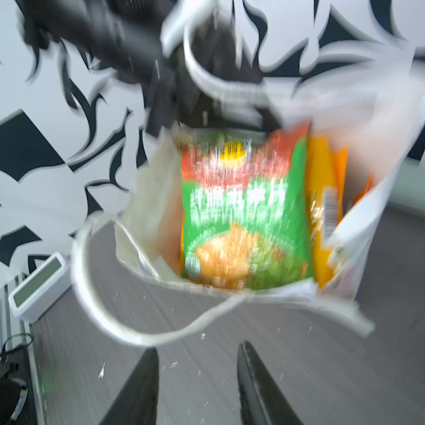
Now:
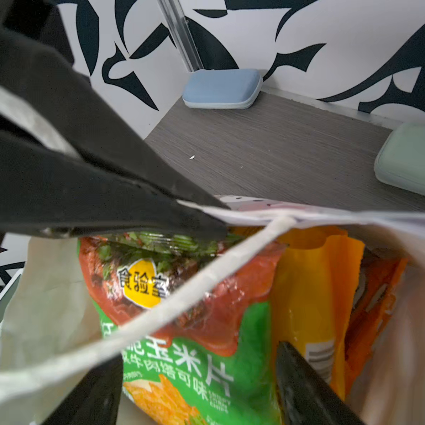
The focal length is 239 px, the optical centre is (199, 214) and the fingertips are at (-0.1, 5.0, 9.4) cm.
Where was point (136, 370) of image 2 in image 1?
[212, 226]
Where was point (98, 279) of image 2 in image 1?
[198, 159]
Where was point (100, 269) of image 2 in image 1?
[201, 152]
